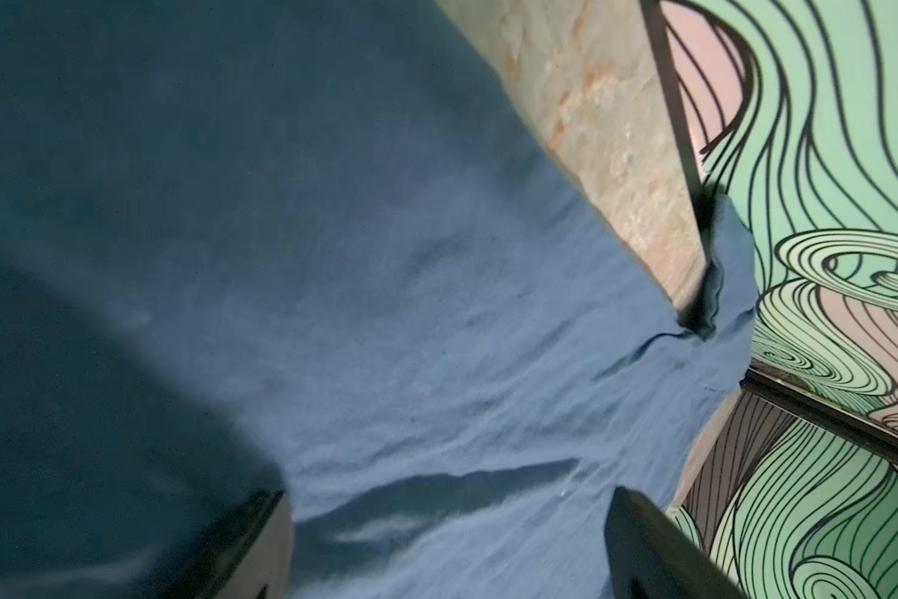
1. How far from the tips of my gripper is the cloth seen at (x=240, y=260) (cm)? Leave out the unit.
6.8
